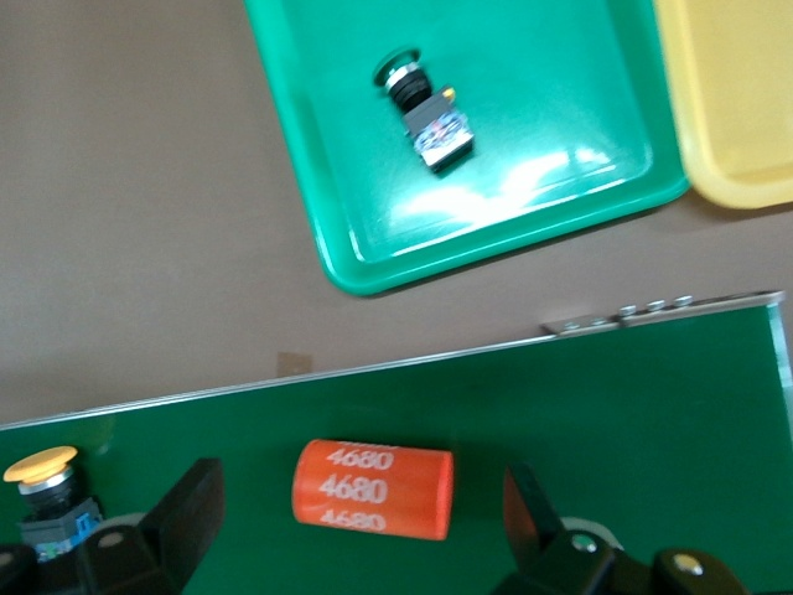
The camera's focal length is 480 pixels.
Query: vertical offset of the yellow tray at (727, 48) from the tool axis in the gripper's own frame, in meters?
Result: It's 0.201 meters up in the gripper's frame.
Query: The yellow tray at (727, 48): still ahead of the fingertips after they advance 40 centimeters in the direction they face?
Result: no
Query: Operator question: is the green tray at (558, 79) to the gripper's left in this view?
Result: no
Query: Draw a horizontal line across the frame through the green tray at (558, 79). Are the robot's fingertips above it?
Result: No.
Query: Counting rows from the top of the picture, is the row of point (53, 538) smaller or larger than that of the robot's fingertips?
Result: The row number is larger for point (53, 538).
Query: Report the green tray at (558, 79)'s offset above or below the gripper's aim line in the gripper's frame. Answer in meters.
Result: The gripper should go 0.188 meters up.
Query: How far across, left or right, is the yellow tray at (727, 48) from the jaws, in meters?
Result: From here, 0.220 meters right.
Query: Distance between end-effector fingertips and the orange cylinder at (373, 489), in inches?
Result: It measures 3.7 inches.
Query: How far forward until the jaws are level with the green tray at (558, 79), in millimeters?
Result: 180 millimeters forward.
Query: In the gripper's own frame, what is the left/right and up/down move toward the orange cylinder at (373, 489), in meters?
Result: Go 0.002 meters left and 0.048 meters down.
